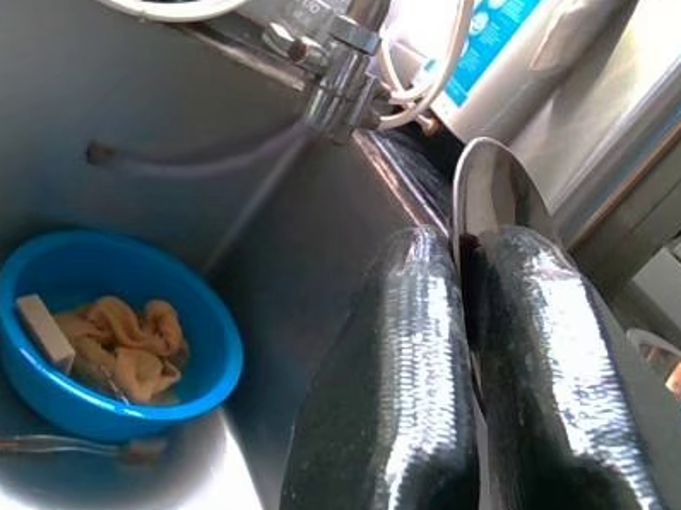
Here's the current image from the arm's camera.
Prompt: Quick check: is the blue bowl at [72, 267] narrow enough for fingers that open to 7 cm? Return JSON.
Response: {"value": false}

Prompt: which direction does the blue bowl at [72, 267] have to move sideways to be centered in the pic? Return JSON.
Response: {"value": "right"}

